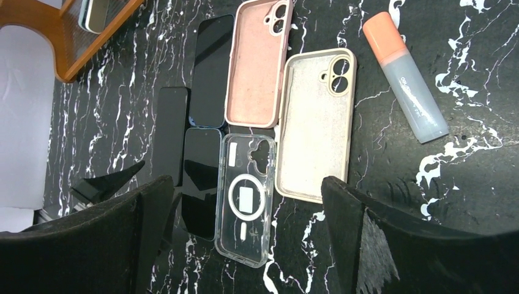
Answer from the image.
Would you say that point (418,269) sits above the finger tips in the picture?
No

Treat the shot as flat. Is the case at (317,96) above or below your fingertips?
Above

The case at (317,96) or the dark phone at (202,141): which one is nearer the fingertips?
The case

